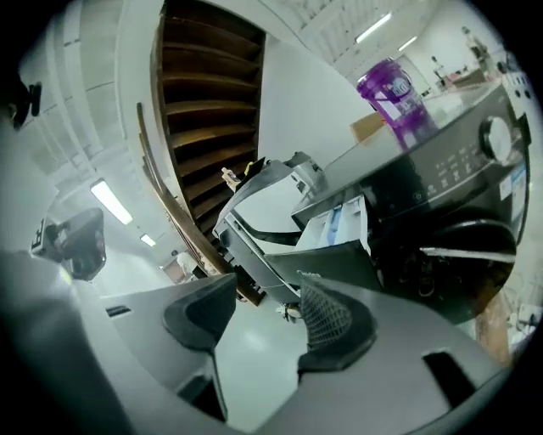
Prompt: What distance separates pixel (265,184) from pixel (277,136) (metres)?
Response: Somewhere around 1.346 metres.

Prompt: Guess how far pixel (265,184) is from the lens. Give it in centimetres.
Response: 60.8 centimetres.

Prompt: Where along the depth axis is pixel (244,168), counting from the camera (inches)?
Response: It's 73.3 inches away.

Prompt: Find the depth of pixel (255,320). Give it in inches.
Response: 49.7 inches or so.

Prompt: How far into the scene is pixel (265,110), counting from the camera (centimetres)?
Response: Somewhere near 143.2 centimetres.

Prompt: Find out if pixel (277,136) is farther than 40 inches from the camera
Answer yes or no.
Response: Yes.

